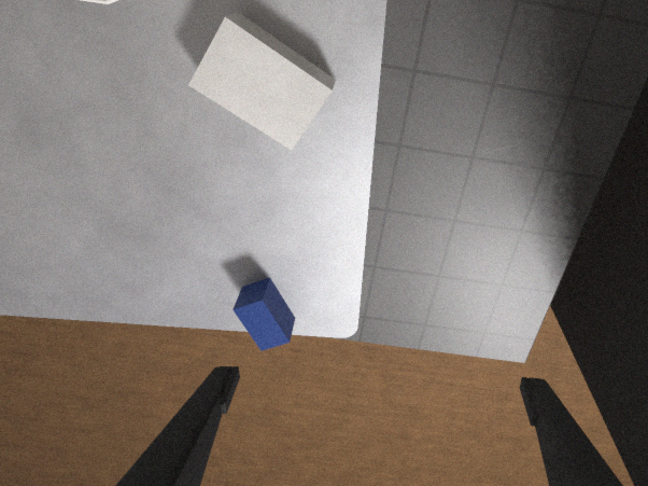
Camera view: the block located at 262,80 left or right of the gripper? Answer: left
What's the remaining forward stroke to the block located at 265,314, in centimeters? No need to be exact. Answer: roughly 20 cm
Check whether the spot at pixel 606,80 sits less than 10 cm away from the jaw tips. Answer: no
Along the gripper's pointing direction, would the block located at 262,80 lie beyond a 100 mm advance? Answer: yes
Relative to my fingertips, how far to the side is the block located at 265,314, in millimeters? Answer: left by 101 mm
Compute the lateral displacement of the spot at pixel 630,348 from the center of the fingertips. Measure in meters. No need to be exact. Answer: right by 0.21 m
